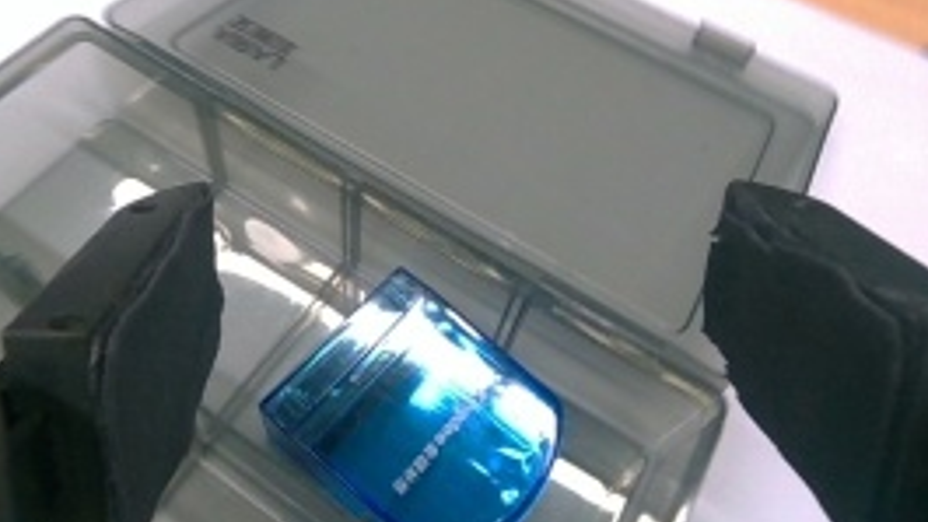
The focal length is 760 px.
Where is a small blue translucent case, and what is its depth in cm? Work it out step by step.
Location: (414, 432)
Opposite edges: (324, 343), (523, 515)
Span in pixels = √((523 − 324)² + (515 − 343)²) = 263 px
True span ≈ 5.8 cm
Depth = focal length × true span / span in pixels = 760 × 5.8 / 263 = 16.8 cm
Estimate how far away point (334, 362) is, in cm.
18.0
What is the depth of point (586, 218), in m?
0.232
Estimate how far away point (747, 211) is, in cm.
8.9
